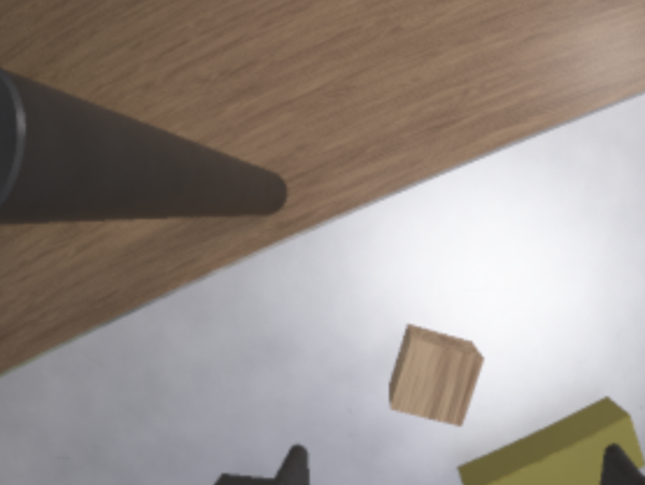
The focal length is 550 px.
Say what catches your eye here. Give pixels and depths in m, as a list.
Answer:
- block (434, 376): 0.225 m

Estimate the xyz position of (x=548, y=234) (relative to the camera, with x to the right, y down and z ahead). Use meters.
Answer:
(0.109, -0.004, 0.249)

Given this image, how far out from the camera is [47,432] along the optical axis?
283 mm

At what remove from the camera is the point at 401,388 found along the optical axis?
8.94 inches

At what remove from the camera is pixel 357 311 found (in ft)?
0.855

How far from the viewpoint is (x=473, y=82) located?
1.052 metres

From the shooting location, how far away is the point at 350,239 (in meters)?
0.259

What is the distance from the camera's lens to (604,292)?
0.247 metres

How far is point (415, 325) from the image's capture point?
0.258 metres

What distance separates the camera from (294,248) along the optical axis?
0.860 ft

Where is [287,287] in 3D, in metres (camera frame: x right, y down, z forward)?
(-0.017, 0.022, 0.263)
